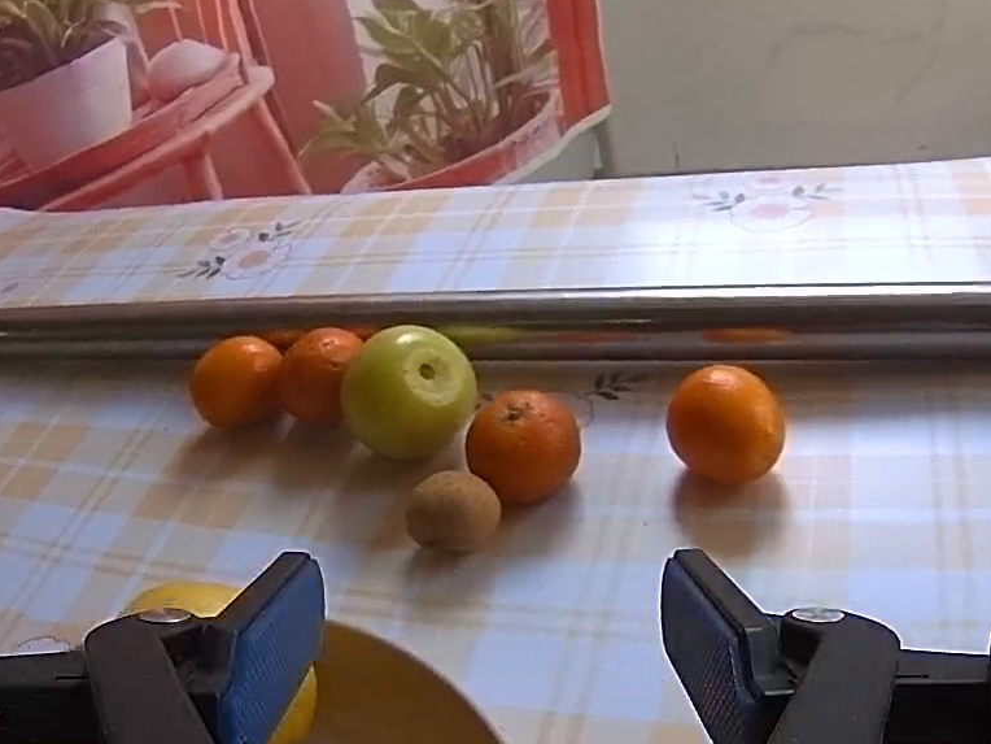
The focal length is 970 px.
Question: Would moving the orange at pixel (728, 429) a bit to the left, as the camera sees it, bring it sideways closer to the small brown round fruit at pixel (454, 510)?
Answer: Yes.

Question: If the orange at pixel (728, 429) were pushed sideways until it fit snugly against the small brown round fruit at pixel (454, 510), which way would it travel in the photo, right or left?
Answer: Left.

